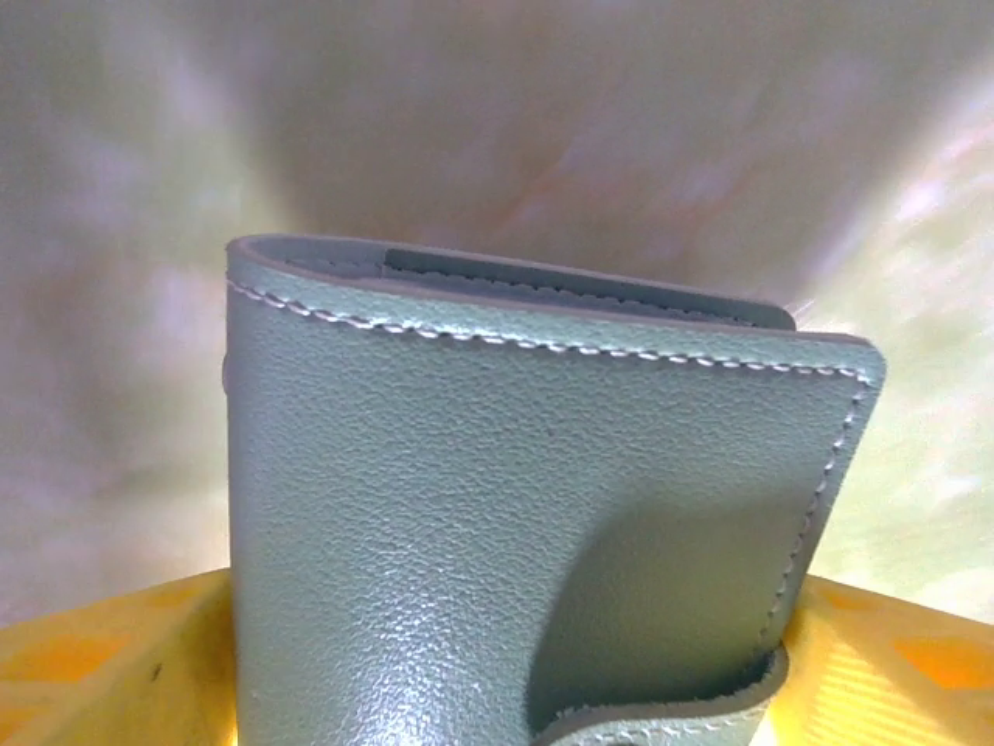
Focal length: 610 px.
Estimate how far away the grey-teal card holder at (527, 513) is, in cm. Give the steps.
Physical size ≈ 6.5 cm
Edges: (230, 490), (837, 490)
Apparent size = 837 - 230 = 607 px
Distance = focal length × physical size / apparent size = 610 × 6.5 / 607 = 6.5 cm
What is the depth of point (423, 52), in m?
0.084
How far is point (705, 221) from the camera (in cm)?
9.5
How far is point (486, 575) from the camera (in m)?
0.062
